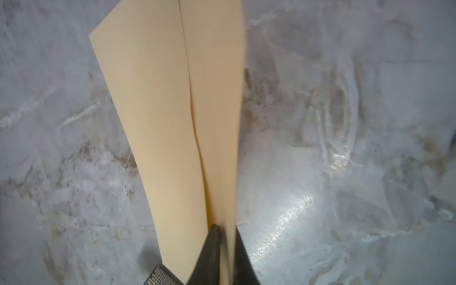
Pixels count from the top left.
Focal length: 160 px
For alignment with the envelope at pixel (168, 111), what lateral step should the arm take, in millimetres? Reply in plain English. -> The left-right offset of the envelope at pixel (168, 111) with respect to the end effector is 52 millimetres to the left.
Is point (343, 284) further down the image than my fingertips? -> Yes.
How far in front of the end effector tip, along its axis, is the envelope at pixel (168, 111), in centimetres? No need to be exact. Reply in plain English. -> Only counting the approach direction, the envelope at pixel (168, 111) is forward of the fingertip plane by 8 centimetres.
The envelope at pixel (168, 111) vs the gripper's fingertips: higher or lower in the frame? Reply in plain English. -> The envelope at pixel (168, 111) is higher in the frame.
